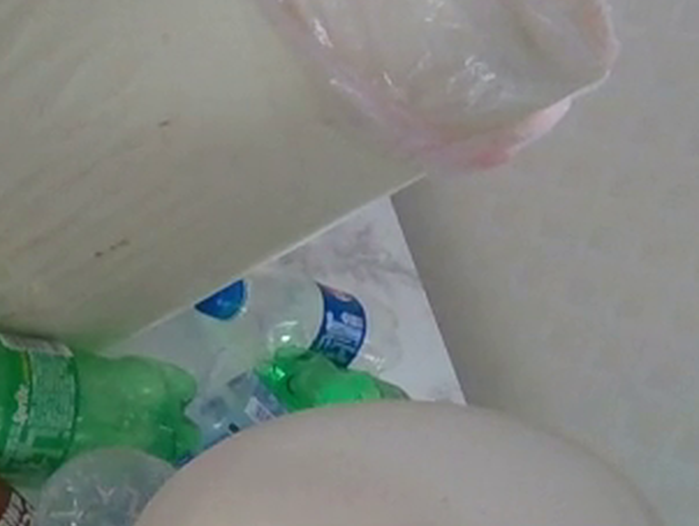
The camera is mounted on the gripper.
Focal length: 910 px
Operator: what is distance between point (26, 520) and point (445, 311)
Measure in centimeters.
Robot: Roughly 58.5 cm
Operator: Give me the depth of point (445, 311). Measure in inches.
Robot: Roughly 34.9 in
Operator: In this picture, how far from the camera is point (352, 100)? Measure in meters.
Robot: Roughly 0.293 m
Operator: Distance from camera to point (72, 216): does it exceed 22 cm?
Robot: Yes
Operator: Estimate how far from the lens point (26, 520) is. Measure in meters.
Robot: Roughly 0.347 m
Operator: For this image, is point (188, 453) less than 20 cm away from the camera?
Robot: No
